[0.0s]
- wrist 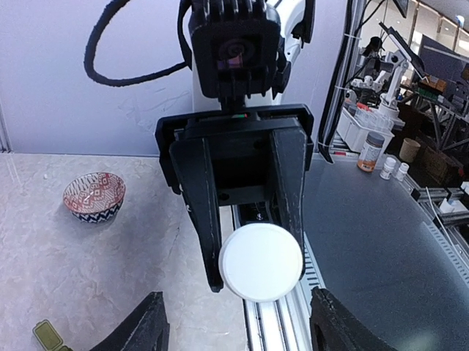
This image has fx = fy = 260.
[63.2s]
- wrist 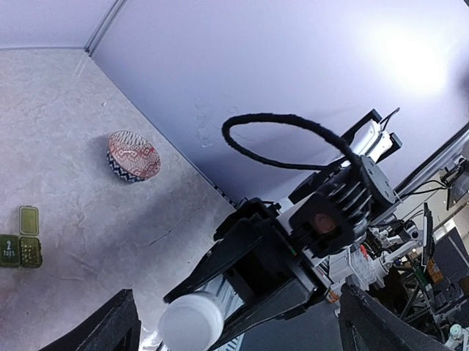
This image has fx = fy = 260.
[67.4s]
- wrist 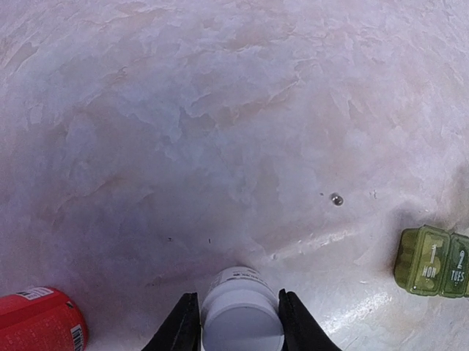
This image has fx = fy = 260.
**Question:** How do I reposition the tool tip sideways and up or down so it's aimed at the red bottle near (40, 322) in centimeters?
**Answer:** left by 9.9 centimetres, down by 1.9 centimetres

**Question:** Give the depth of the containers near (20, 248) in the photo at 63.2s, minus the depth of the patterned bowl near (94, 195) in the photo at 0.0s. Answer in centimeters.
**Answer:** -21.7 centimetres

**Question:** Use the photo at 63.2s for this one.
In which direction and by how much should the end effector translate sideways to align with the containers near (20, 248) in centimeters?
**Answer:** left by 26.5 centimetres

